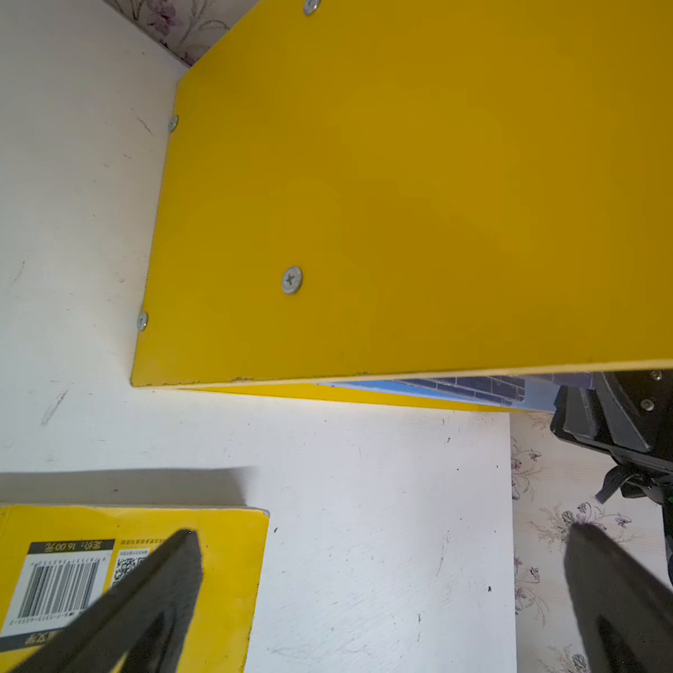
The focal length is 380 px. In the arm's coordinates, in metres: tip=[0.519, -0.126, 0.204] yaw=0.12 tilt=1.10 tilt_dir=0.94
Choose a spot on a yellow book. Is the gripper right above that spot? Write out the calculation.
Yellow book: at (49, 554)
Going straight down, the gripper lands at: (97, 487)
Gap right in the image ~ -0.020 m
Gap up in the image ~ -0.025 m
Image right, in the arm's axes = (cos(yaw), sin(yaw)) = (cos(0.12), sin(0.12)) = (0.993, 0.120)
Image up, in the arm's axes = (-sin(yaw), cos(yaw)) = (-0.120, 0.993)
Move = gap right * image right + gap up * image up = -0.020 * (0.993, 0.120) + (-0.025) * (-0.120, 0.993) = (-0.017, -0.027) m
New position = tip + move = (0.519, -0.126) + (-0.017, -0.027) = (0.502, -0.153) m
Distance to move = sqrt((-0.017)**2 + (-0.027)**2) = 0.032 m
Lined up (within 0.02 m)? 0.032 >= 0.02, so no
